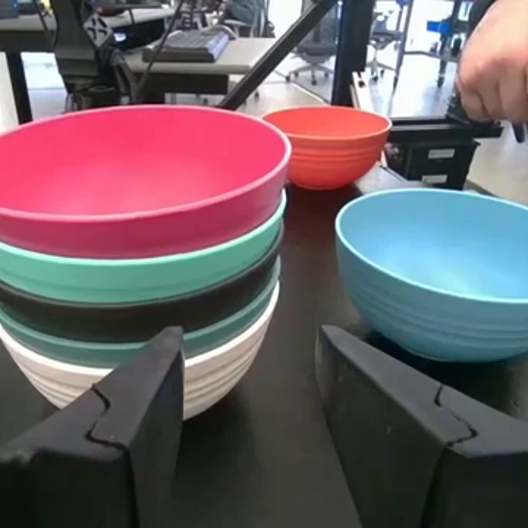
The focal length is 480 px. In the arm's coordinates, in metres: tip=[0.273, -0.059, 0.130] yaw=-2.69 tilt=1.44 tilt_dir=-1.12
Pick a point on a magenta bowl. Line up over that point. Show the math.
Magenta bowl: at (121, 175)
Where the gripper would land: below the picture
Gap right in the picture: about -0.063 m
Gap up in the picture: about 0.189 m
Picture right, in the arm's axes = (cos(yaw), sin(yaw)) = (cos(-2.69), sin(-2.69)) = (-0.900, -0.436)
Picture up, in the arm's axes = (-sin(yaw), cos(yaw)) = (0.436, -0.900)
Move = gap right * picture right + gap up * picture up = -0.063 * (-0.900, -0.436) + 0.189 * (0.436, -0.900) = (0.139, -0.143) m
Target = tip + move = (0.273, -0.059) + (0.139, -0.143) = (0.412, -0.202) m
Distance to move = sqrt(0.139^2 + (-0.143)^2) = 0.199 m
Lined up before the move (within 0.02 m)? 0.199 >= 0.02, so no
